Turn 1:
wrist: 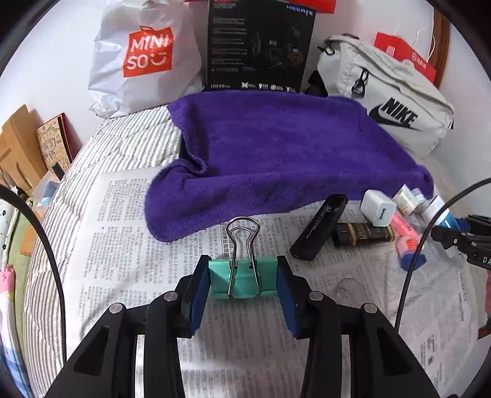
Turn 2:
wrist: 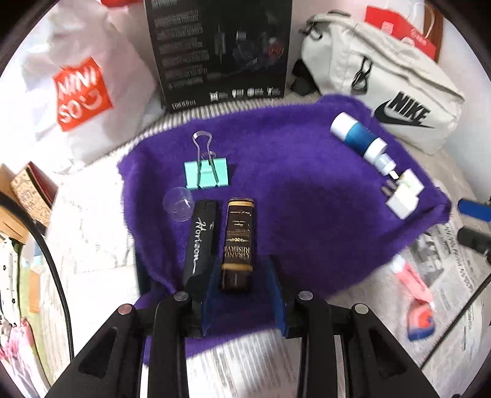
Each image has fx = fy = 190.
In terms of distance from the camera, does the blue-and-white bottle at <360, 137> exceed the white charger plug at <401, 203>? yes
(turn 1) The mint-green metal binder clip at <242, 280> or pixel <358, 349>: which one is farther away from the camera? That would be the mint-green metal binder clip at <242, 280>.
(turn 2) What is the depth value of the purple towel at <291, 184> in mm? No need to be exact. It's roughly 184 mm from the lens.
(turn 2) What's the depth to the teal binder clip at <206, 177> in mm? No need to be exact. About 178 mm.
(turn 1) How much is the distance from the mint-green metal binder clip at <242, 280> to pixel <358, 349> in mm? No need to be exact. approx 76 mm
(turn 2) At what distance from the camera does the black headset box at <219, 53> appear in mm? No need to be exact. 202 mm or so.
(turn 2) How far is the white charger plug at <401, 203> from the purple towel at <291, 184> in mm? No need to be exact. Somewhere around 127 mm.
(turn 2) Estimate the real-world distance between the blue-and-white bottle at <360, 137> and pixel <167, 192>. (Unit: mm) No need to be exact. 232 mm or so.
